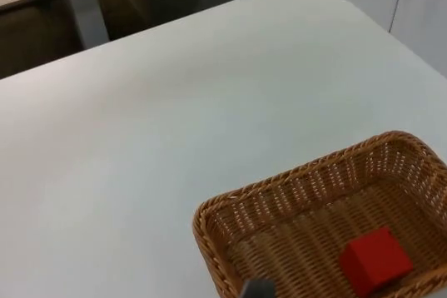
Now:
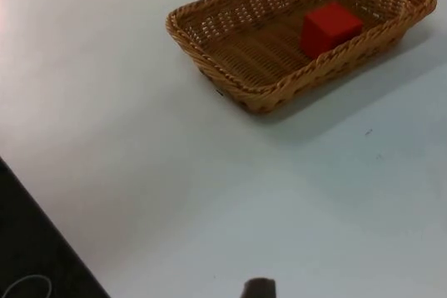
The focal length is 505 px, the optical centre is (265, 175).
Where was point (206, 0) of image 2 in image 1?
[243, 190]
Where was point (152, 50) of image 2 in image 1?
[178, 216]
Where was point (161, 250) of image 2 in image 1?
out of view
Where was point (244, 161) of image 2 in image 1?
out of view
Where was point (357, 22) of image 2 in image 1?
[408, 264]
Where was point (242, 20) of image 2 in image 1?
[281, 207]
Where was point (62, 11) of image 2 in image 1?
[93, 135]
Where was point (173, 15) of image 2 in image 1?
[203, 210]
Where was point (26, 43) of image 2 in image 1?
[46, 178]
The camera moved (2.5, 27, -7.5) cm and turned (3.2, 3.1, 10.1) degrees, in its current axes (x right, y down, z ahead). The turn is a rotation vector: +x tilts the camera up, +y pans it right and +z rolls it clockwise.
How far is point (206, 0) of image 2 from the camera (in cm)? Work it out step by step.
Same point in image 1: (243, 190)
Lens distortion: small
Without the rotation = (243, 190) rotated by (-3.2, -3.1, -10.1) degrees = (221, 224)
Parallax in y = 224 − 0 = 224 px
Pixels from centre = 224 − 175 = 49 px
Depth = (focal length × move down − pixels from centre × move ahead) / parallax = (505 × 27 − 49 × (-7.5)) / 224 = (13635 − (-367.5)) / 224 = 14002.5 / 224 = 62.5 cm
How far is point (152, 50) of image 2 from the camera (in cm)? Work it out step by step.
Same point in image 1: (178, 216)
Lens distortion: small
Without the rotation = (178, 216) rotated by (-3.2, -3.1, -10.1) degrees = (160, 262)
Parallax in y = 262 − 50 = 212 px
Pixels from centre = 262 − 175 = 87 px
Depth = (focal length × move down − pixels from centre × move ahead) / parallax = (505 × 27 − 87 × (-7.5)) / 212 = (13635 − (-652.5)) / 212 = 14287.5 / 212 = 67.4 cm
